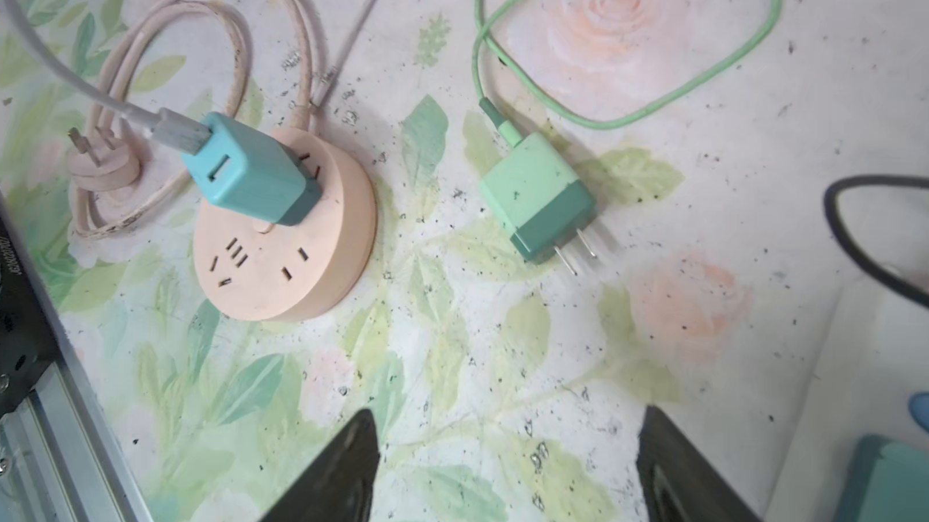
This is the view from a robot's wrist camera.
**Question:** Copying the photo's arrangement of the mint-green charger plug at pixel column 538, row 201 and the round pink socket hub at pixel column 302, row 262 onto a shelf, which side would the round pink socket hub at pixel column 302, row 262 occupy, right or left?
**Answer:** left

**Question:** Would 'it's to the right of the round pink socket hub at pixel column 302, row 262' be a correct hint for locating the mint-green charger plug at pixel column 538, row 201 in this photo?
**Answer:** yes

